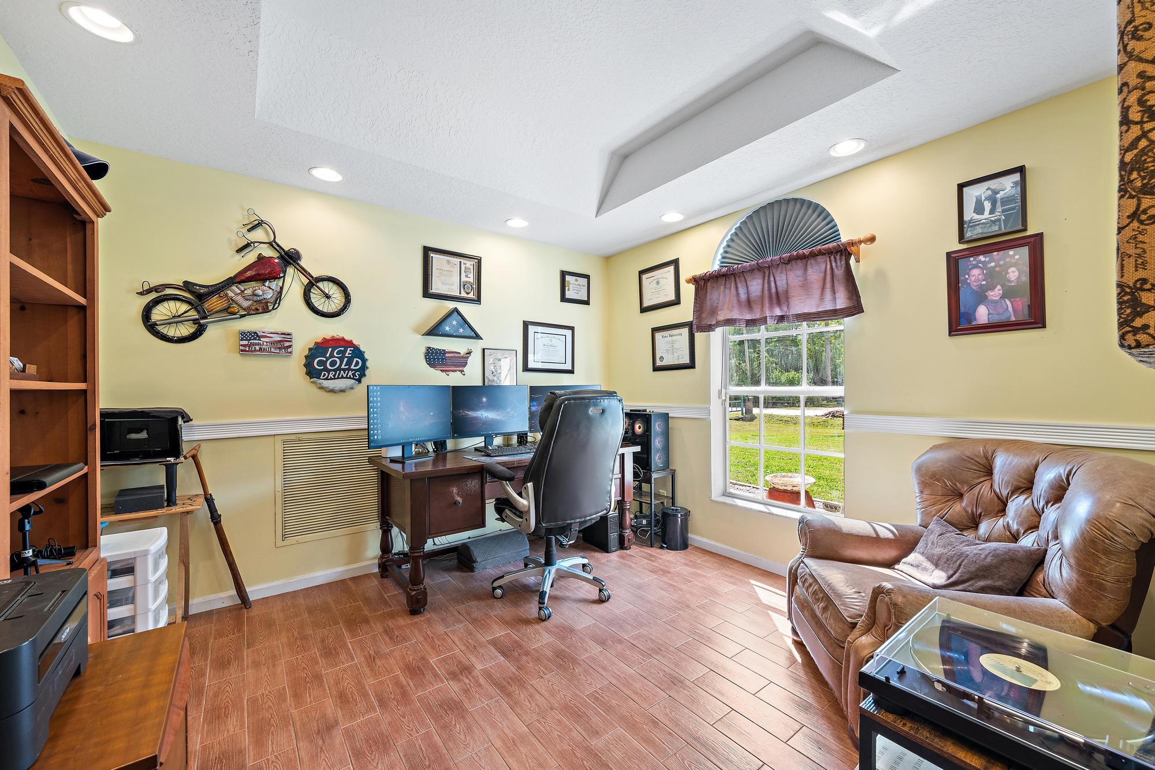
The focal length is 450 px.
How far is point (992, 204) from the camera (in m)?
2.054
